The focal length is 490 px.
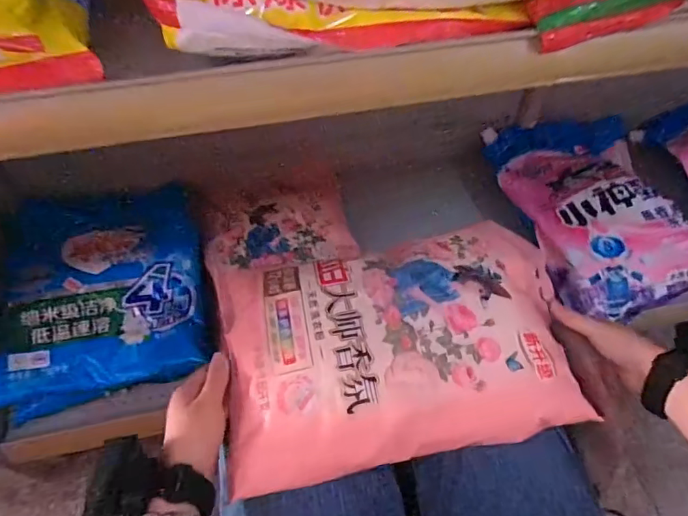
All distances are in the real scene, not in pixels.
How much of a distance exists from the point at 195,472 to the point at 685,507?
0.77 metres

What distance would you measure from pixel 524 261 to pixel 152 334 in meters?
0.50

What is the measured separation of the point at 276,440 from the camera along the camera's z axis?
399 mm

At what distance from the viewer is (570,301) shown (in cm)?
72.4

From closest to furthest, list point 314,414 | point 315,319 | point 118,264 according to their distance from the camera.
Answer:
point 314,414, point 315,319, point 118,264

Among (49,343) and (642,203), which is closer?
(49,343)

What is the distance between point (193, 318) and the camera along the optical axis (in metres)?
0.71

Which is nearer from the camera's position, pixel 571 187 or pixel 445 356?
pixel 445 356

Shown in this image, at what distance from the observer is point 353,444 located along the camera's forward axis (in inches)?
15.78

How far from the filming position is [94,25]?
1.243 feet

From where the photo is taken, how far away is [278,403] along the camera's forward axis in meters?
0.41

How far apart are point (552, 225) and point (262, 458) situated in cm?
60.3

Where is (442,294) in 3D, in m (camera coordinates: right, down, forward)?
(0.096, 0.035, 0.466)

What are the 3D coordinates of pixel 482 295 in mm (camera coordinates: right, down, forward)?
(137, 37, 470)

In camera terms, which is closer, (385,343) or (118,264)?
(385,343)

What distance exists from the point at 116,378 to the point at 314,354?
37.5 cm

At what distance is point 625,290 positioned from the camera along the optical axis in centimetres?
71.4

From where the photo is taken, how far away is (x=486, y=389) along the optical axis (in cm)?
41.6

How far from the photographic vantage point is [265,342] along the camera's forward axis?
0.44 metres

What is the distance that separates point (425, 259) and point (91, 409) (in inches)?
20.08

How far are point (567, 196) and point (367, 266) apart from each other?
49.6cm

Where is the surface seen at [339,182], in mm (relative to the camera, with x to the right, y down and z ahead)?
(-7, -132, 852)

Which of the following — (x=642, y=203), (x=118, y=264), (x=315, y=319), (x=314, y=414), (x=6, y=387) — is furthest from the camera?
(x=642, y=203)
